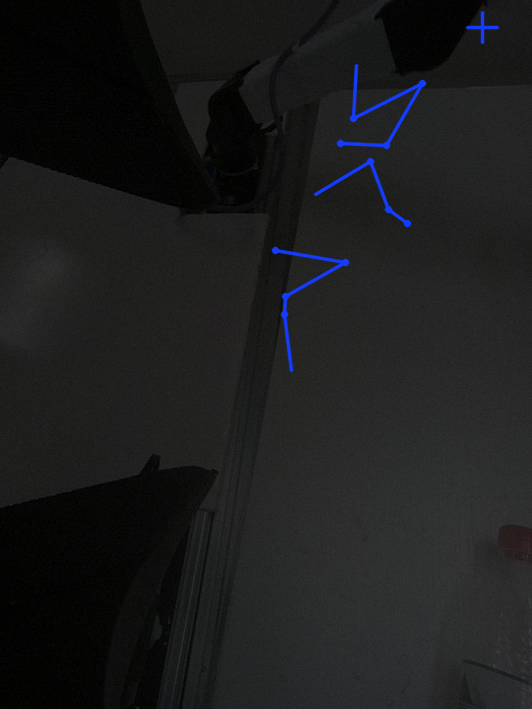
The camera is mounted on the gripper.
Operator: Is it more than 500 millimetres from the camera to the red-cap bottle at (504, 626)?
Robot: no
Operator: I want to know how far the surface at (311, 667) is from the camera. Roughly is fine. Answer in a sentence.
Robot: The depth is 327 millimetres.
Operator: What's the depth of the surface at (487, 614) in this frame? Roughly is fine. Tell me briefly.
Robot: 331 millimetres, roughly.
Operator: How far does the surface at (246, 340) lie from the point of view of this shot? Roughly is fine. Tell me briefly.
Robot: Close to 503 millimetres.
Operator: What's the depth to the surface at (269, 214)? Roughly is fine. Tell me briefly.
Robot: Depth: 619 millimetres.
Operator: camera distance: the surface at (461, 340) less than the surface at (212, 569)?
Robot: no
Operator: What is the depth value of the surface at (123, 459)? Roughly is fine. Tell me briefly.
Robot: 435 millimetres from the camera.
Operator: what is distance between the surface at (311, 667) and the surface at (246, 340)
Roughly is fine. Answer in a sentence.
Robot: The distance is about 315 millimetres.
